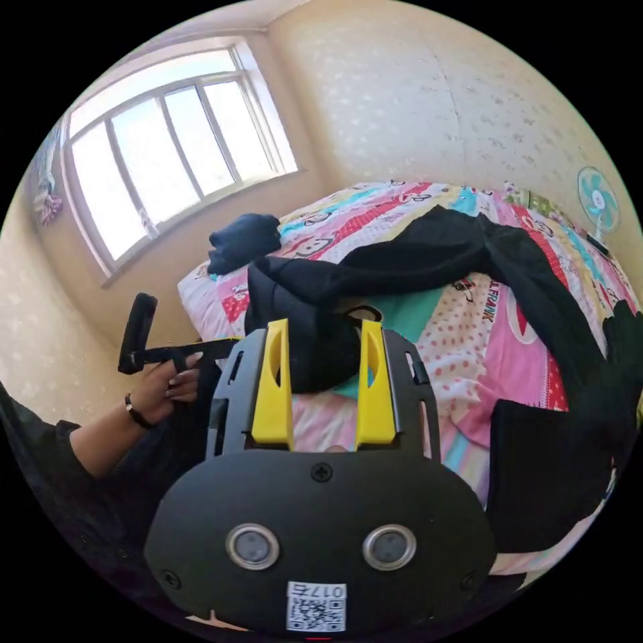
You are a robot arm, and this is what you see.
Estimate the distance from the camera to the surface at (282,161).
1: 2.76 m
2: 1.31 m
2

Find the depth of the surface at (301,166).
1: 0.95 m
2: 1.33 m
2

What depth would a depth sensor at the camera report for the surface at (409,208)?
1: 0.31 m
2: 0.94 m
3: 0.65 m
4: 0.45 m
3

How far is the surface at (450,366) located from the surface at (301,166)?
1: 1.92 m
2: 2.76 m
1

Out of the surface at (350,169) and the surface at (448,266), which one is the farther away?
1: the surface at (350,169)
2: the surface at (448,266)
1

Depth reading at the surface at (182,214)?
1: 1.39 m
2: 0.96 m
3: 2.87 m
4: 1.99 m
2

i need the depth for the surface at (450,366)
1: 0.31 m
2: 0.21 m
2

